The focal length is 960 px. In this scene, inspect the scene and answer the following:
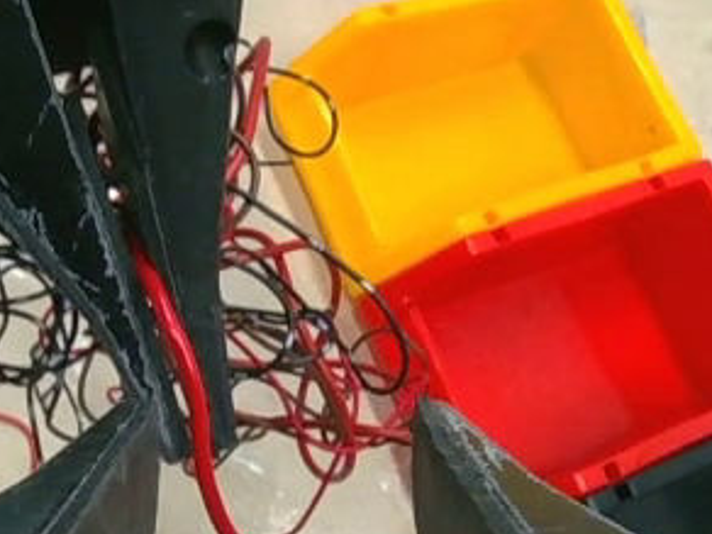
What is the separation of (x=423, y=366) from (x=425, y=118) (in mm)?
159

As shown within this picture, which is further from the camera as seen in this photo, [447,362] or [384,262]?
[447,362]

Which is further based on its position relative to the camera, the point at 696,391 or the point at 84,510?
the point at 696,391

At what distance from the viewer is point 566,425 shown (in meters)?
0.49

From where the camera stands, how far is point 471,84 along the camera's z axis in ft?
1.81

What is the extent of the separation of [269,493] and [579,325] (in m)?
0.19

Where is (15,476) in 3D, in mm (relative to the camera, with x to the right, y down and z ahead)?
(-153, 94, 418)

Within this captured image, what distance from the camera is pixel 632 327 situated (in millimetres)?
523

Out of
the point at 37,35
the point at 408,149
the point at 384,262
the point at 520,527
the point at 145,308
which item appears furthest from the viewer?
the point at 408,149

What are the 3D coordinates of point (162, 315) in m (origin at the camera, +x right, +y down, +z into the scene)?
(-0.032, 0.008, 0.156)

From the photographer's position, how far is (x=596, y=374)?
1.666 ft

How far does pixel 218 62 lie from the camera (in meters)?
0.14

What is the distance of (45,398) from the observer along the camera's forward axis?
428 millimetres

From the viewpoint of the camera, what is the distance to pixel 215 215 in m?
0.15

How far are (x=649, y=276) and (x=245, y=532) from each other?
0.834ft

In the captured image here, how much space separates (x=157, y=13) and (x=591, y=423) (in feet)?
1.36

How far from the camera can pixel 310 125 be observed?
475 millimetres

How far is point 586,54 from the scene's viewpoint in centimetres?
51.8

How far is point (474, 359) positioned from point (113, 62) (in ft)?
1.25

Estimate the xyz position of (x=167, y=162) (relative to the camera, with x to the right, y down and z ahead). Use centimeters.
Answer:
(-2.8, -1.5, 14.1)

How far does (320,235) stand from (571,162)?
0.507ft

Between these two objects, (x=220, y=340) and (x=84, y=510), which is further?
(x=220, y=340)

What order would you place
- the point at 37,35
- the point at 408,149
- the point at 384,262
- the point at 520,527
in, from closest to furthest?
the point at 520,527, the point at 37,35, the point at 384,262, the point at 408,149
